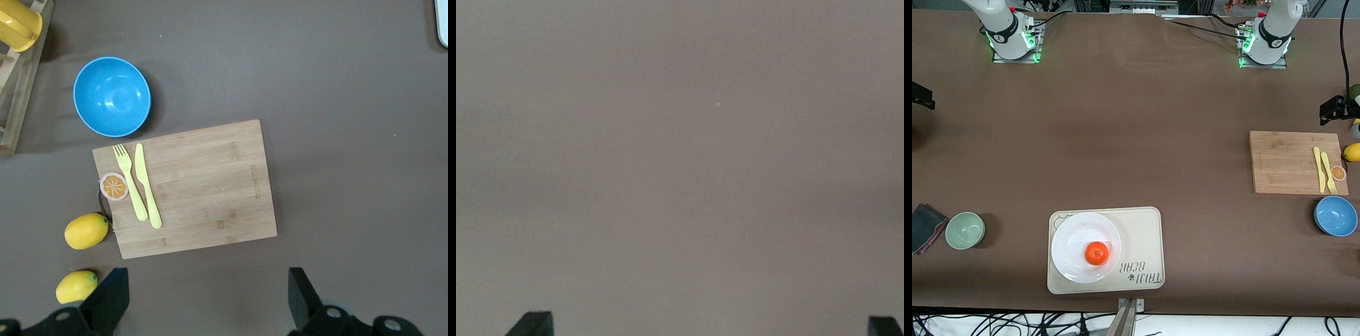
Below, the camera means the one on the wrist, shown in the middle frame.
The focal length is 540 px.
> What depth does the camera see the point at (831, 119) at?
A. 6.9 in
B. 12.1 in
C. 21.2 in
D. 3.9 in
C.
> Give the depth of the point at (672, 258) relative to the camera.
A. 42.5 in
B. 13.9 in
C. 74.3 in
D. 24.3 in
D.
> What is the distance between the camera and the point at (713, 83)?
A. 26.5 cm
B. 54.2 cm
B.
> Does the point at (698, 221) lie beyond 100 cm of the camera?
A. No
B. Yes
A.
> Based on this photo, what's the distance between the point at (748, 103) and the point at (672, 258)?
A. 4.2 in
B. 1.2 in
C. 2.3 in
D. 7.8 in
D.
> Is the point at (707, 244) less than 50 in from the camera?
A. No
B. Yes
B.
